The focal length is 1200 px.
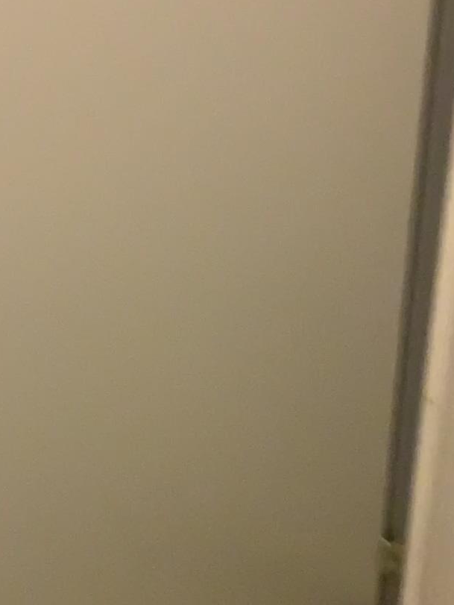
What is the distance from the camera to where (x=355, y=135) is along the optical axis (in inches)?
47.4

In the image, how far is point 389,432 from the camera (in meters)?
1.52

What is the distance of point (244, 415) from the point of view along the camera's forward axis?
128 centimetres

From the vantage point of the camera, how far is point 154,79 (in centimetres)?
98

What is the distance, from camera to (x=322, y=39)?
1115mm

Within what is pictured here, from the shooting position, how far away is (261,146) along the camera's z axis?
111cm

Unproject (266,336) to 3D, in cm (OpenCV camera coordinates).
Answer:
(4, 4, 124)

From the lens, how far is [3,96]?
2.90ft

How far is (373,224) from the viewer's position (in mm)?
1292

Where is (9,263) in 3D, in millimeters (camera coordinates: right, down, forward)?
(-174, -30, 959)

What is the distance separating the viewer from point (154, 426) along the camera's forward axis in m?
1.18

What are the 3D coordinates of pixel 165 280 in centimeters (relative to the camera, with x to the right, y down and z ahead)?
(-6, -2, 110)
